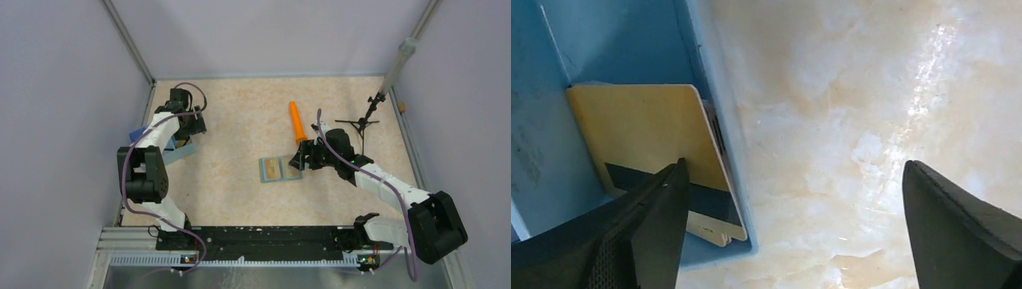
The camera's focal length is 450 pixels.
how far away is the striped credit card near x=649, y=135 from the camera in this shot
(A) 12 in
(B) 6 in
(B)
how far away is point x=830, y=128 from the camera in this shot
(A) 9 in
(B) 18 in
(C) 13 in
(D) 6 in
(A)
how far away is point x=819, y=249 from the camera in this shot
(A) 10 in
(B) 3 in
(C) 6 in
(A)
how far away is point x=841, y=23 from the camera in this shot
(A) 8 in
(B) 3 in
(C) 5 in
(A)
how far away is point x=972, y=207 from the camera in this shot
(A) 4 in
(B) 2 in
(A)
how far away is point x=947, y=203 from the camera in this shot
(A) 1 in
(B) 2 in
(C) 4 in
(C)
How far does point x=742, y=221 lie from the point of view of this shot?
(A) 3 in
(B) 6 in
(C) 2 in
(B)
